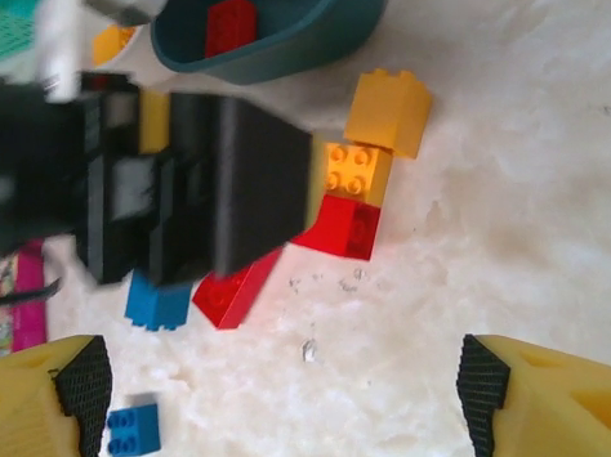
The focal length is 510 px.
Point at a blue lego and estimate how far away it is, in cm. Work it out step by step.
Pixel: (155, 308)
Edge pixels: (127, 297), (187, 311)
Apparent span = √((187 − 127)² + (311 − 297)²) = 62 px
True span ≈ 4.4 cm
Distance = focal length × true span ÷ apparent span = 510 × 4.4 ÷ 62 = 36.2 cm
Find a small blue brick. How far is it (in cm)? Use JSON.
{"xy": [134, 426], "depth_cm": 35.2}
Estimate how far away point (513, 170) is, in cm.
25.6
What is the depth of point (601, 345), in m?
0.22
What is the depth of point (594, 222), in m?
0.23
